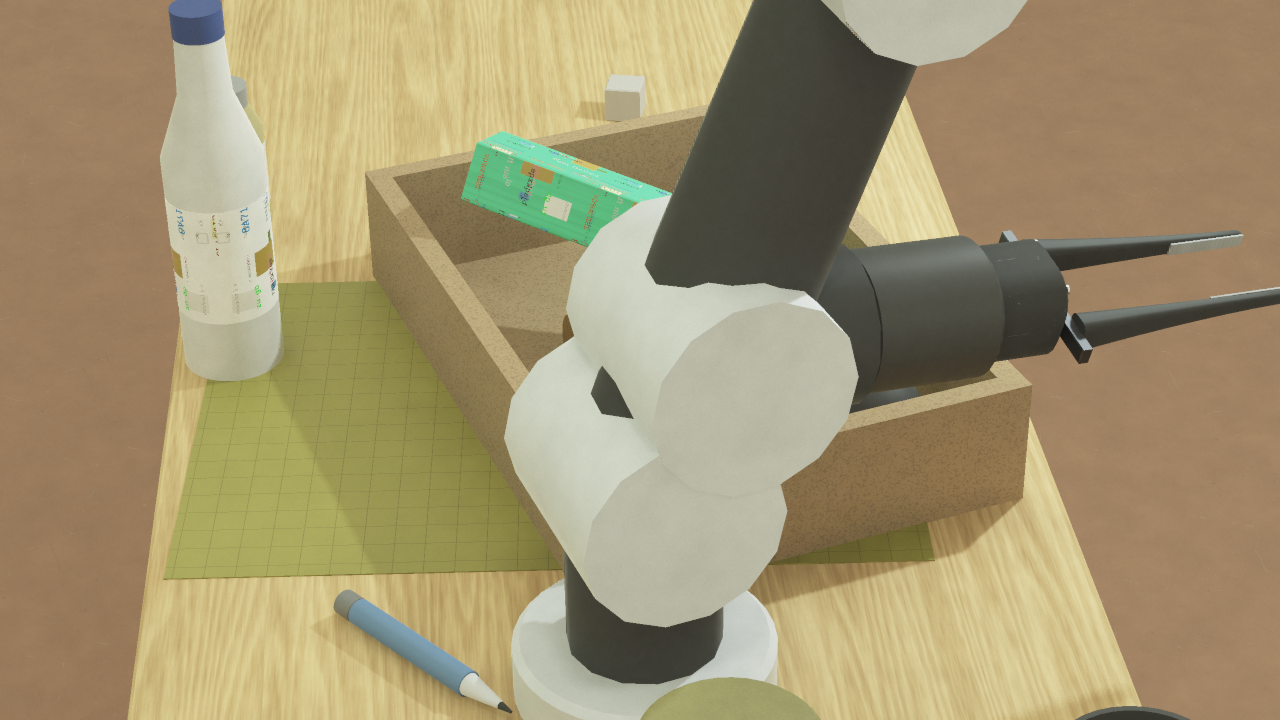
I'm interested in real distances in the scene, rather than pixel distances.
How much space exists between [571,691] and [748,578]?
10.6 centimetres

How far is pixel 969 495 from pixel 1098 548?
1.215m

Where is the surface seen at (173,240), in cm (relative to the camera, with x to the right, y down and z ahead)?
(-27.3, -7.0, 149.1)

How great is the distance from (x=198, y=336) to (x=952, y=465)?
1.503 ft

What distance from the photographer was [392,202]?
1559 millimetres

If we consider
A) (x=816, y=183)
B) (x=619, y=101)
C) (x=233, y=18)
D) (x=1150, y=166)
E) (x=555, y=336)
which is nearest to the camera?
(x=816, y=183)

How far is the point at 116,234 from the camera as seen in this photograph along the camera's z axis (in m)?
3.148

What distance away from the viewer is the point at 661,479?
1145mm

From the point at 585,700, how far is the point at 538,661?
0.125 ft

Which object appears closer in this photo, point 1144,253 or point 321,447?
point 1144,253

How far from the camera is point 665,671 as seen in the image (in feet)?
4.027

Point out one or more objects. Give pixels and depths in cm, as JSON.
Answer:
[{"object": "marker", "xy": [415, 648], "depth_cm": 129.0}, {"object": "cube", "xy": [624, 97], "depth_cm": 180.1}]

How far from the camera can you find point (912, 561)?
1.369 m

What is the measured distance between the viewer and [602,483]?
3.761 ft

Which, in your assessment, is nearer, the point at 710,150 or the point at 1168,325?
the point at 710,150

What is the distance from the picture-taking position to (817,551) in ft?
4.515

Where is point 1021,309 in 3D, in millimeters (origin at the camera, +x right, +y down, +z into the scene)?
(182, -24, 1213)

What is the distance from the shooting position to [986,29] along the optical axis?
1.088 meters
